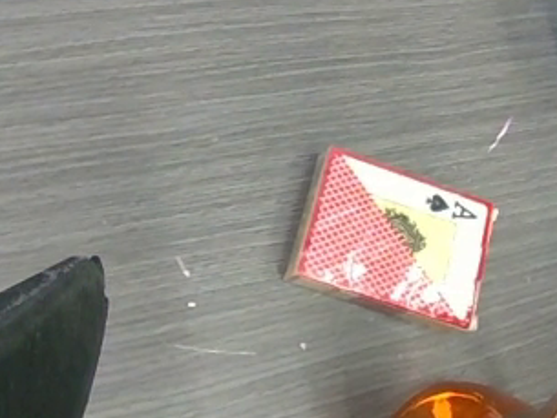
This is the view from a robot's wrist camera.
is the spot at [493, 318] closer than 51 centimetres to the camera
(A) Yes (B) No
A
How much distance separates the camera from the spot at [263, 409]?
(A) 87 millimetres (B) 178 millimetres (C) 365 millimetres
C
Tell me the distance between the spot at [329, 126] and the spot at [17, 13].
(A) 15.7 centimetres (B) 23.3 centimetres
A
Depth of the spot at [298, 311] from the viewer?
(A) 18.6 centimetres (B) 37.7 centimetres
B
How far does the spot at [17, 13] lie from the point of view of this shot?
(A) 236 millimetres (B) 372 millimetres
B
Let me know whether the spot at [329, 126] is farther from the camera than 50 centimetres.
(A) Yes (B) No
B
